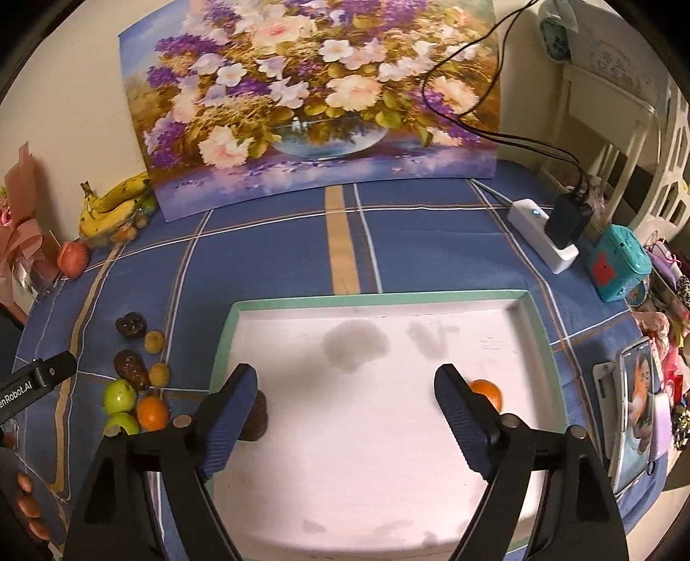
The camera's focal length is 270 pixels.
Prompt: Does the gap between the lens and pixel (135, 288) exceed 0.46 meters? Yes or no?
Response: no

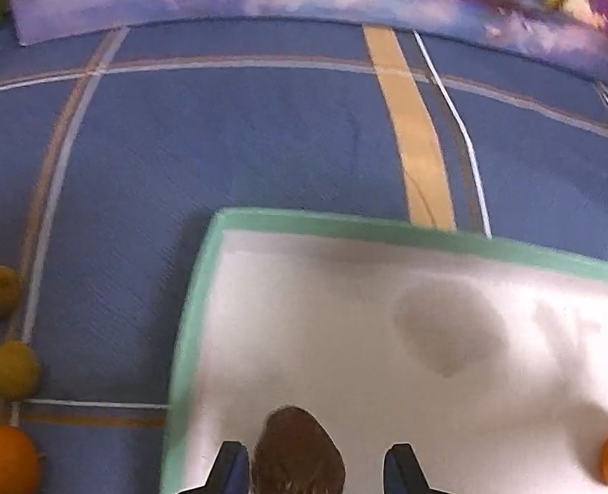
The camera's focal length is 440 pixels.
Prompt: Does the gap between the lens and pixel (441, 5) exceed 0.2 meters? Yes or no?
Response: yes

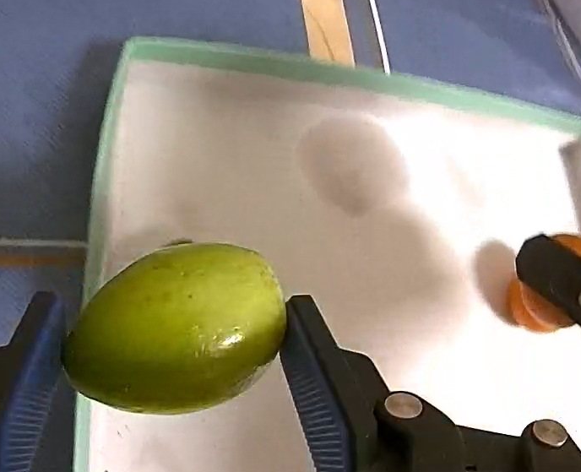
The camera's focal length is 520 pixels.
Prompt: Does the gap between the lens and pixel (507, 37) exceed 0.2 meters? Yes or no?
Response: yes

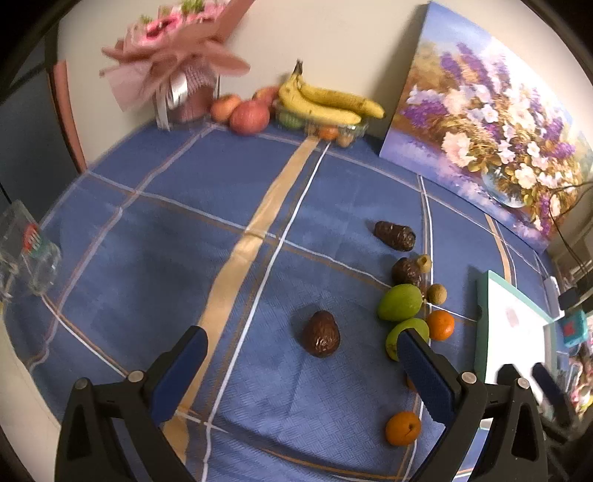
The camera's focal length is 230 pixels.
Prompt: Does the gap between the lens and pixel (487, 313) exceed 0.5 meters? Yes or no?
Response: no

